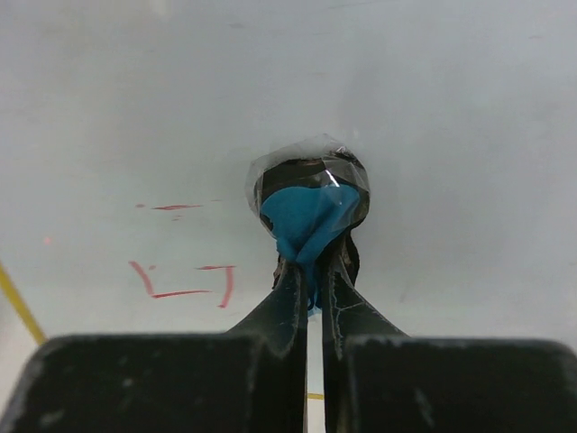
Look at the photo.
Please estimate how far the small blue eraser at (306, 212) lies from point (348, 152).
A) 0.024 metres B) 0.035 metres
A
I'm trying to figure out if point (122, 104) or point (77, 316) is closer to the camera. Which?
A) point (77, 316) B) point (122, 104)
B
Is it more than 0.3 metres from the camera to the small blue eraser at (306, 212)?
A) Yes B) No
B
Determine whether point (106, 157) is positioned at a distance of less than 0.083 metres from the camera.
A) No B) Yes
A
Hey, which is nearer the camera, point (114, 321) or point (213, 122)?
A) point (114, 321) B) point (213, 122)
B
